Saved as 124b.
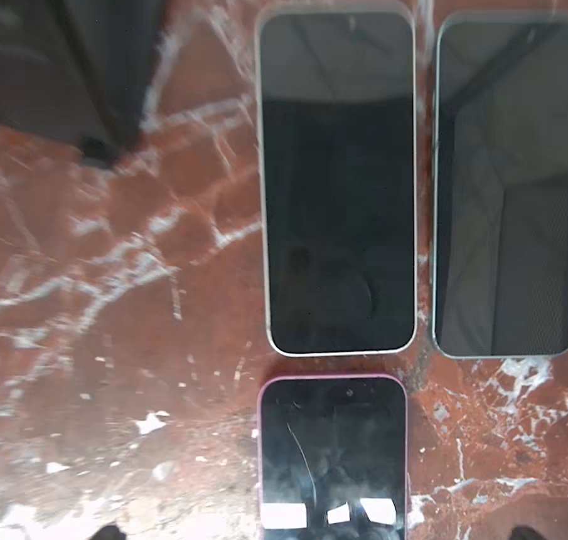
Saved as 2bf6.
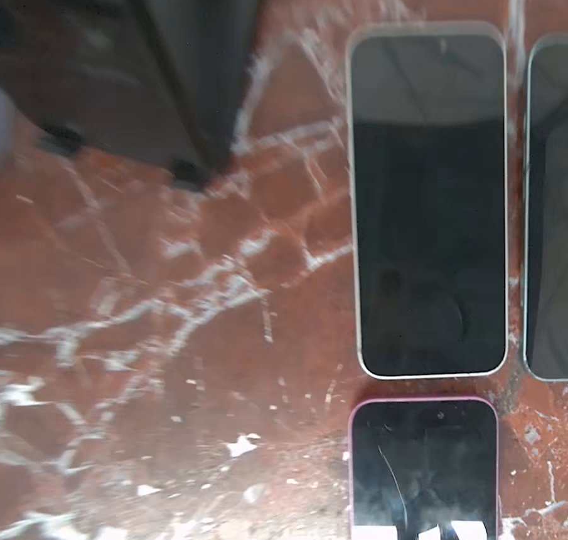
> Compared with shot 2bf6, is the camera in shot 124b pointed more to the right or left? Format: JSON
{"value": "right"}
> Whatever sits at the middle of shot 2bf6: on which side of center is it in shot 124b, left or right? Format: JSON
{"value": "left"}
